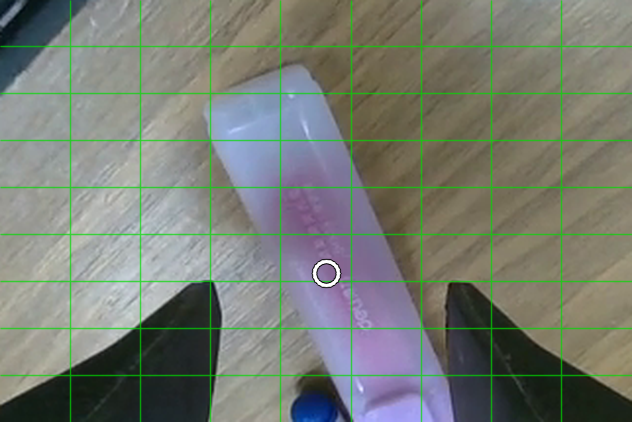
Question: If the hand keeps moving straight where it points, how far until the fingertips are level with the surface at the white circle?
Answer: roughly 0.007 m

